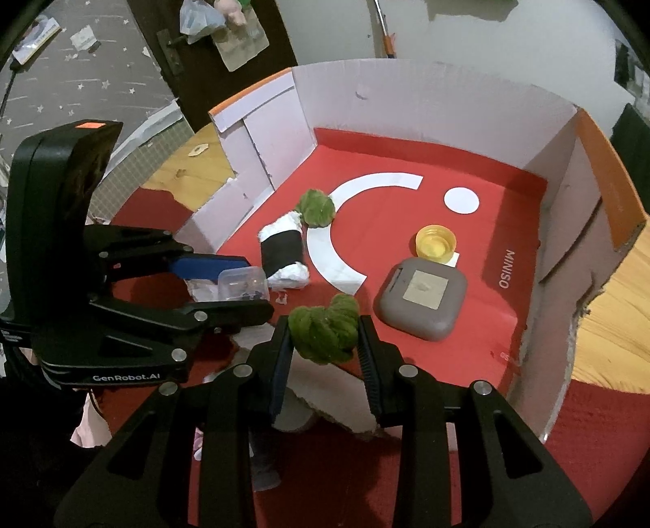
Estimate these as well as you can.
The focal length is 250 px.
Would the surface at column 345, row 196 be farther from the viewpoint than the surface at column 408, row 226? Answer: Yes.
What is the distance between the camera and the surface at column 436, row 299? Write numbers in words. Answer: One hundred thirty-three millimetres.
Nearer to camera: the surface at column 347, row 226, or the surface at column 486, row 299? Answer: The surface at column 486, row 299.
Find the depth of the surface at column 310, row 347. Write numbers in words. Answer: One hundred four millimetres.
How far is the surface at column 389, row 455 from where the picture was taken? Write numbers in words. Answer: One hundred nine millimetres.
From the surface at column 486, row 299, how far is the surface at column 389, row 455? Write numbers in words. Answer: One hundred seventeen millimetres.
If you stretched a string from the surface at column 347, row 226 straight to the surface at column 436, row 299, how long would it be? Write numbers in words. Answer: One hundred three millimetres.
